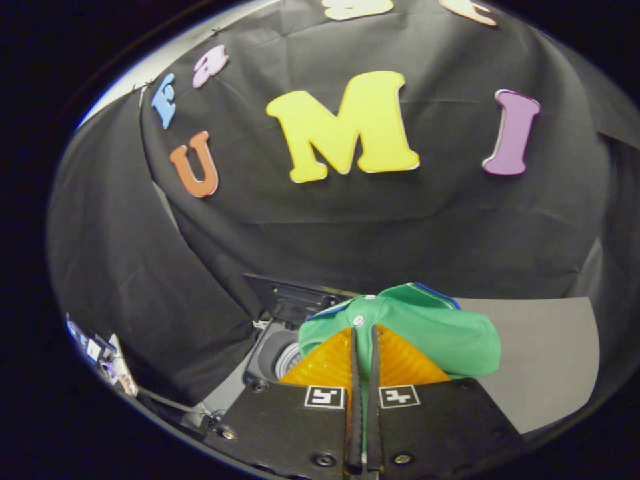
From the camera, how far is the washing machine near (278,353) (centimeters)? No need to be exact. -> 58 centimeters
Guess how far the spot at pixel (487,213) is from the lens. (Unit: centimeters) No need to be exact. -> 47 centimeters
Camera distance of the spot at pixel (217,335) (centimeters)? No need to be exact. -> 118 centimeters
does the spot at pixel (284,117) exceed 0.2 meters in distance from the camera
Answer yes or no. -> yes
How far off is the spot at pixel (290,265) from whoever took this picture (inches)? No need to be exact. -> 38 inches
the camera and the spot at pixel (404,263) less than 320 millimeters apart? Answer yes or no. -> no
